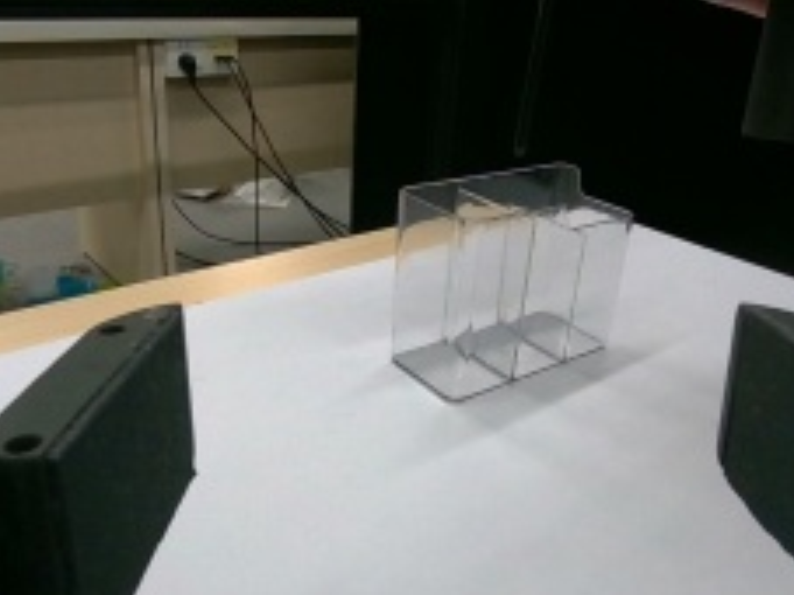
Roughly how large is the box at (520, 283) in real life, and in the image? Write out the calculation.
Physical span ≈ 13.1 cm
Edge pixels: (393, 283), (617, 283)
Apparent span = 617 − 393 = 224 px
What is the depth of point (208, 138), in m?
1.709
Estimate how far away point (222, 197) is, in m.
2.400
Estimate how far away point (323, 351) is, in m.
0.445
